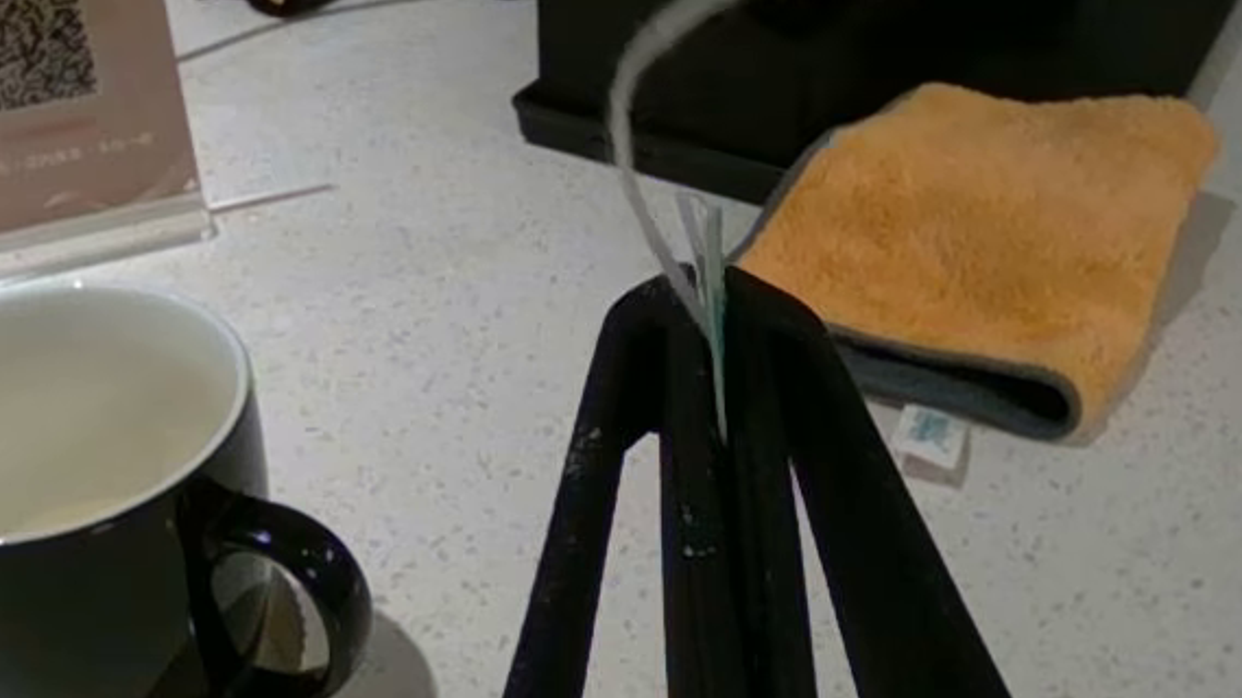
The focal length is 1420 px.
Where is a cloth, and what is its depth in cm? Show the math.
Location: (978, 214)
Endpoints: (801, 159), (1158, 296)
Size in the image = sqrt((1158 - 801)^2 + (296 - 159)^2) = 382 px
Actual size: about 13.0 cm
Depth = focal length * actual size / size in the image = 1420 * 13.0 / 382 = 48.3 cm
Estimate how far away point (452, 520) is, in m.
0.41
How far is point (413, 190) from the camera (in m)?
0.56
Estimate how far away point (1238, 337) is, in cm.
47.8
